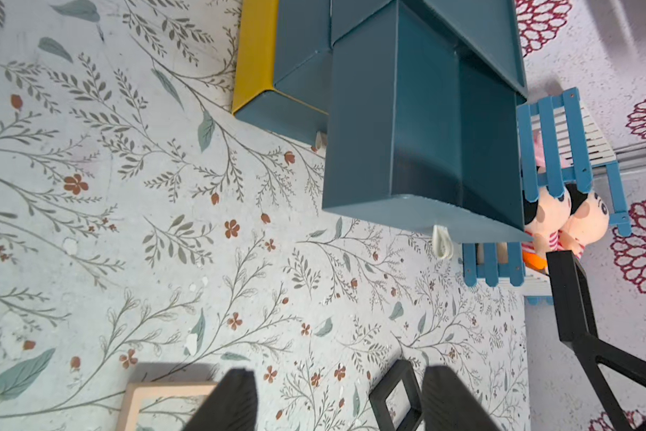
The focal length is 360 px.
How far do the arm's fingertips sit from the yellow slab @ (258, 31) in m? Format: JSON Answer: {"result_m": 0.319}
